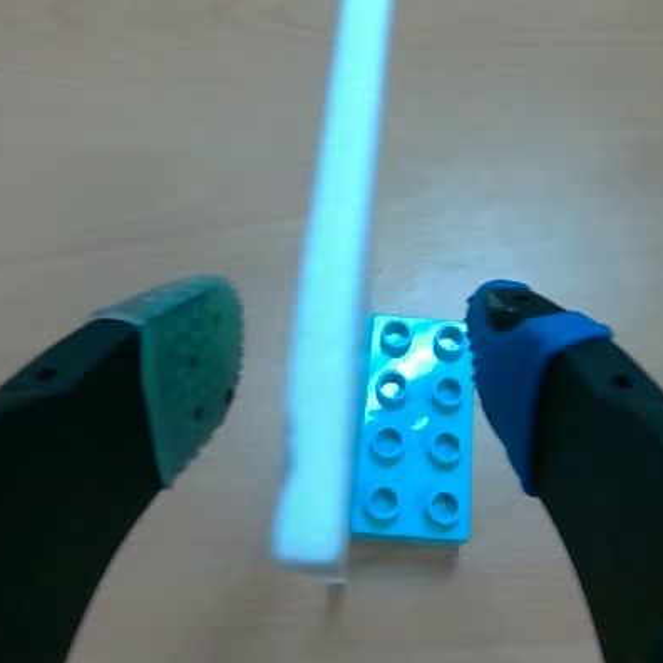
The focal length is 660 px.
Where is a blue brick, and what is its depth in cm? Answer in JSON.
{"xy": [414, 434], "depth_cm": 18.3}
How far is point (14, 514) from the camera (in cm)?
6.1
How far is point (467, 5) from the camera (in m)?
0.299
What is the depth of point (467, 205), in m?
0.248
